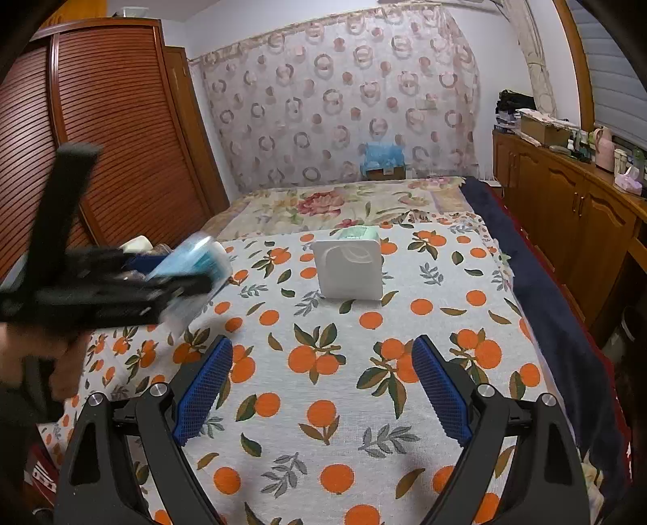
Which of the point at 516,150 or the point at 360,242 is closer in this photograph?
the point at 360,242

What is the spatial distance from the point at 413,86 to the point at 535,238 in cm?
141.3

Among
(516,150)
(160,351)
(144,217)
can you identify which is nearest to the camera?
(160,351)

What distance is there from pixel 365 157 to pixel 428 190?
3.048 feet

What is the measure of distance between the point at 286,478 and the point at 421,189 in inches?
50.92

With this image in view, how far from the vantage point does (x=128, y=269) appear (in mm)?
175

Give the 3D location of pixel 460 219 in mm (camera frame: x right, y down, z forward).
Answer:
(526, -202, 832)

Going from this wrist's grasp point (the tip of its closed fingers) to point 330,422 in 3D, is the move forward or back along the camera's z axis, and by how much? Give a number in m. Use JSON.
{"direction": "forward", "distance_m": 0.021}

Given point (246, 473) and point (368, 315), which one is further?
point (368, 315)

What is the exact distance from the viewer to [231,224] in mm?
1154

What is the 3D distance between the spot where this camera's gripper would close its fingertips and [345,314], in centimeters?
10.4

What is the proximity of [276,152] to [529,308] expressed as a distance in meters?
2.140

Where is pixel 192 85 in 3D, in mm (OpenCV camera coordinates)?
(-1144, -1642, 1501)

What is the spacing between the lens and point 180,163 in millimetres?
1120

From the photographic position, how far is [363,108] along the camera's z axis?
65.31 inches

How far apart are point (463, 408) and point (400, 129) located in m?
2.098

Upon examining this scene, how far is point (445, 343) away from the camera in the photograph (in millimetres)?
180

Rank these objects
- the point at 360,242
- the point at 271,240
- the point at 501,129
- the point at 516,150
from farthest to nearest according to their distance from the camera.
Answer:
the point at 501,129, the point at 516,150, the point at 271,240, the point at 360,242

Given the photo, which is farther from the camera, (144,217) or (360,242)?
(144,217)

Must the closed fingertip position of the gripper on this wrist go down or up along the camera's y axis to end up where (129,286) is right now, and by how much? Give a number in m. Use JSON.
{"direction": "up", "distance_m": 0.028}

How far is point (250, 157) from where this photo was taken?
2.064 meters

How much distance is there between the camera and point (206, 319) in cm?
26.6

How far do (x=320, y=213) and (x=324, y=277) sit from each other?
3.040 ft

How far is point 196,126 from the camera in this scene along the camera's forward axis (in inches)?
65.99

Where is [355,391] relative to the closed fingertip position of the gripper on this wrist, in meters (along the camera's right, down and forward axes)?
(0.023, 0.051, 0.037)

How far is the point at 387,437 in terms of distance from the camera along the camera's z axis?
0.435ft

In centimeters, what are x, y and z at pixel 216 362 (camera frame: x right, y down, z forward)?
(-4.5, 3.9, 9.5)
